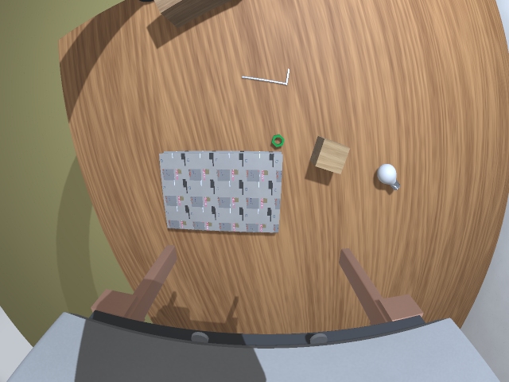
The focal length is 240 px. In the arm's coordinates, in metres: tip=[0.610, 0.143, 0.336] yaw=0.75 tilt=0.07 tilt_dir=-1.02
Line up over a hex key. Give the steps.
Hex key: at (269, 80)
Going straight down, the gripper lands at: (260, 156)
Gap right in the picture ≈ 0.012 m
Gap up in the picture ≈ 0.127 m
Picture right, in the arm's axes = (cos(yaw), sin(yaw)) = (cos(0.75), sin(0.75)) = (0.732, 0.682)
Picture up, in the arm's axes = (-sin(yaw), cos(yaw)) = (-0.682, 0.732)
Move = gap right × picture right + gap up × picture up = 0.012 × (0.732, 0.682) + 0.127 × (-0.682, 0.732) = (-0.078, 0.101) m
Goal = tip + move = (0.610, 0.143) + (-0.078, 0.101) = (0.532, 0.244) m
Length of the move = √((-0.078)² + 0.101²) = 0.128 m
Lined up before the move (within 0.02 m)? 0.128 ≥ 0.02, so no
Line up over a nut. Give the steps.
Nut: at (275, 144)
Going straight down, the gripper lands at: (260, 156)
Gap right in the picture ≈ 0.025 m
Gap up in the picture ≈ 0.019 m
Picture right, in the arm's axes = (cos(yaw), sin(yaw)) = (cos(0.75), sin(0.75)) = (0.732, 0.682)
Picture up, in the arm's axes = (-sin(yaw), cos(yaw)) = (-0.682, 0.732)
Move = gap right × picture right + gap up × picture up = 0.025 × (0.732, 0.682) + 0.019 × (-0.682, 0.732) = (0.005, 0.031) m
Goal = tip + move = (0.610, 0.143) + (0.005, 0.031) = (0.615, 0.174) m
Length of the move = √(0.005² + 0.031²) = 0.031 m
Lined up before the move (within 0.02 m)? 0.031 ≥ 0.02, so no
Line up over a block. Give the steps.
Block: at (329, 155)
Going straight down, the gripper lands at: (260, 156)
Gap right in the picture ≈ 0.110 m
Gap up in the picture ≈ 0.010 m
Picture right, in the arm's axes = (cos(yaw), sin(yaw)) = (cos(0.75), sin(0.75)) = (0.732, 0.682)
Picture up, in the arm's axes = (-sin(yaw), cos(yaw)) = (-0.682, 0.732)
Move = gap right × picture right + gap up × picture up = 0.110 × (0.732, 0.682) + 0.010 × (-0.682, 0.732) = (0.074, 0.082) m
Goal = tip + move = (0.610, 0.143) + (0.074, 0.082) = (0.684, 0.225) m
Length of the move = √(0.074² + 0.082²) = 0.110 m
Lined up before the move (within 0.02 m)? 0.110 ≥ 0.02, so no
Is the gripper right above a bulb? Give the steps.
Bulb: at (388, 176)
Going straight down, the gripper lands at: (260, 156)
Gap right in the picture ≈ 0.231 m
Gap up in the picture ≈ -0.022 m
Picture right, in the arm's axes = (cos(yaw), sin(yaw)) = (cos(0.75), sin(0.75)) = (0.732, 0.682)
Picture up, in the arm's axes = (-sin(yaw), cos(yaw)) = (-0.682, 0.732)
Move = gap right × picture right + gap up × picture up = 0.231 × (0.732, 0.682) + (-0.022) × (-0.682, 0.732) = (0.184, 0.141) m
Goal = tip + move = (0.610, 0.143) + (0.184, 0.141) = (0.794, 0.284) m
Length of the move = √(0.184² + 0.141²) = 0.232 m
Lined up (within 0.02 m)? 0.232 ≥ 0.02, so no
